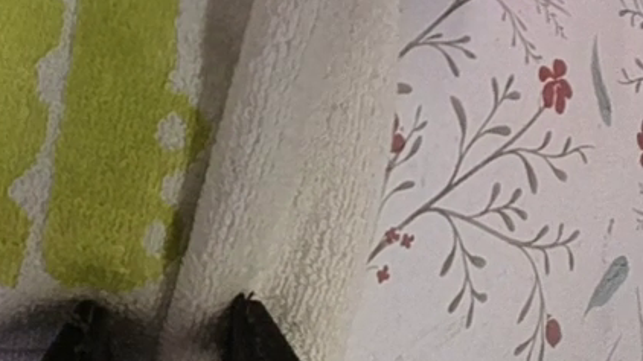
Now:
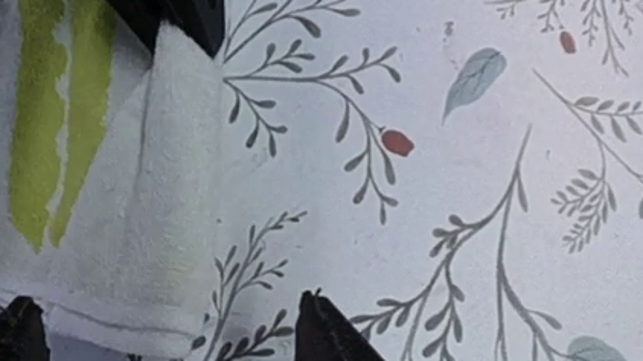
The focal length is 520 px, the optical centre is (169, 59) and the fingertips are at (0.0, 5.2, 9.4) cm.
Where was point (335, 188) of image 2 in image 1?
out of view
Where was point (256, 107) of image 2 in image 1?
[468, 262]
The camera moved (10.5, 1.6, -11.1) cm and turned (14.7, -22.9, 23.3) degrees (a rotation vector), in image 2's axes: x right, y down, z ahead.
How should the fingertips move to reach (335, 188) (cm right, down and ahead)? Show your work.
In image 1: out of view, so can't triangulate
Depth: about 14.9 cm
Right of the camera: about 5.1 cm
Down from the camera: about 3.9 cm
Offset = (right, down, depth) - fingertips = (5.1, 3.9, 14.9) - (0.0, 5.2, 9.4) = (5.1, -1.3, 5.5) cm
Between the fingers? no
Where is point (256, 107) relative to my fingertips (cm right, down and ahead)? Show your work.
In image 1: (468, 262)
Lens distortion: too large to triangulate
Depth: about 17.1 cm
Right of the camera = (x - centre x) * depth / focal length = (256 - 169) * 17.1 / 520 = 2.9 cm
Down from the camera = (y - centre y) * depth / focal length = (107 - 59) * 17.1 / 520 = 1.6 cm
Offset = (right, down, depth) - fingertips = (2.9, 1.6, 17.1) - (0.0, 5.2, 9.4) = (2.9, -3.6, 7.7) cm
Between the fingers? no
